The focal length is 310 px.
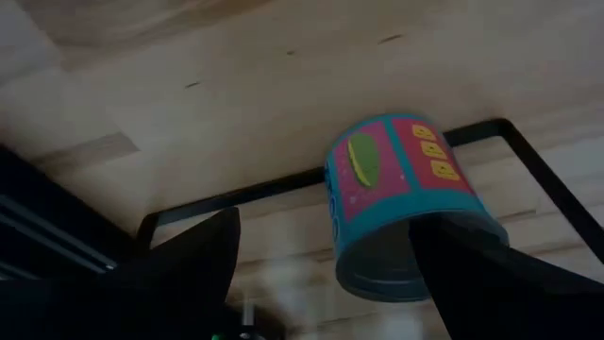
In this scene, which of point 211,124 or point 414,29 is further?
point 211,124

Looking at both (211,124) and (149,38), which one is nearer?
(149,38)

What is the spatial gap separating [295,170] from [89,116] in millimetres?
94

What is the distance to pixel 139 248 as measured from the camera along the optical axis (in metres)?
0.181

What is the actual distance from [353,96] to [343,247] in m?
0.061

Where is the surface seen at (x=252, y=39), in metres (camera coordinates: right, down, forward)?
(-0.018, -0.047, 0.107)

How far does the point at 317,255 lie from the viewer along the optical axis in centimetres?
22.7

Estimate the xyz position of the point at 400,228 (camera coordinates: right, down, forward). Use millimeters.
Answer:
(33, 19, 106)

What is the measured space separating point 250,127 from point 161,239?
11.3 centimetres

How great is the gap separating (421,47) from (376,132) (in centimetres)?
3.5

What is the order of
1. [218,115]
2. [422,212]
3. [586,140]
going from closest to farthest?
[422,212], [218,115], [586,140]

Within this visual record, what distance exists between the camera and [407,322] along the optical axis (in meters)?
0.369

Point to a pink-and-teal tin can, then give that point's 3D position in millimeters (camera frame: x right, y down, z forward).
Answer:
(401, 202), at (32, 10, 102)

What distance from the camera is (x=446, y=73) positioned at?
0.121 m

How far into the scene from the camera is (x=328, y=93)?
0.125 m

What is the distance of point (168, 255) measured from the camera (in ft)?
0.224

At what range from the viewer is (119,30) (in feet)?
0.334

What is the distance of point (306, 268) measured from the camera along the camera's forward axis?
0.242 meters
